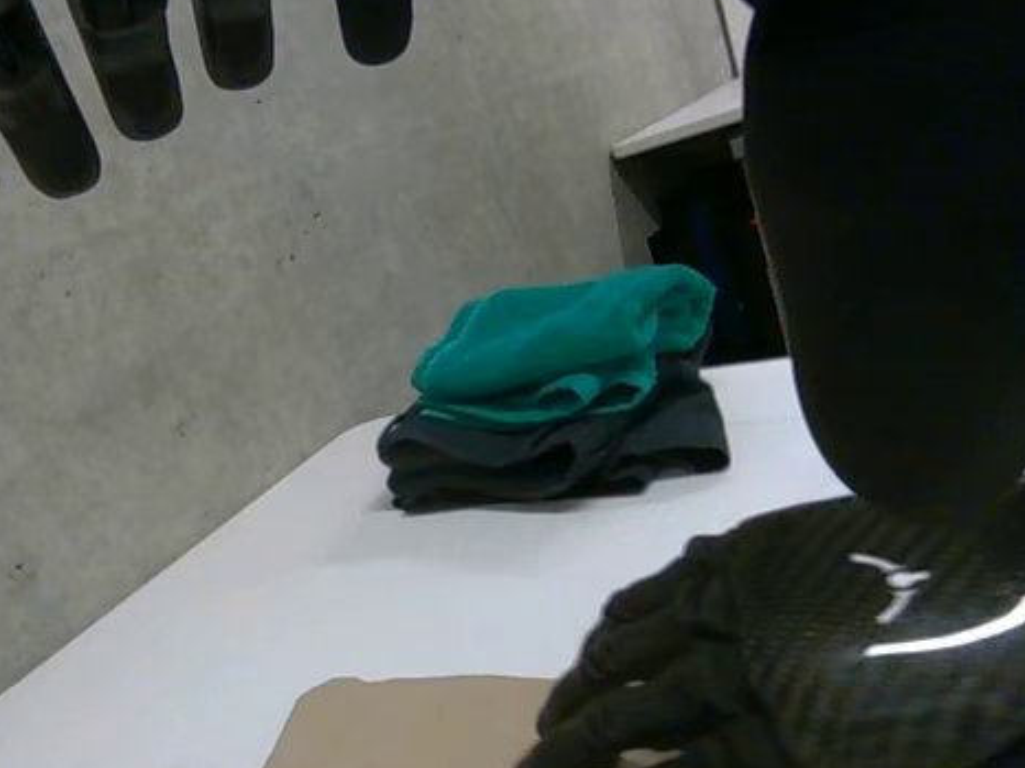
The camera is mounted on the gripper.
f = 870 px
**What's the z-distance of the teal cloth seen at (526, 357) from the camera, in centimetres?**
around 63.3 centimetres

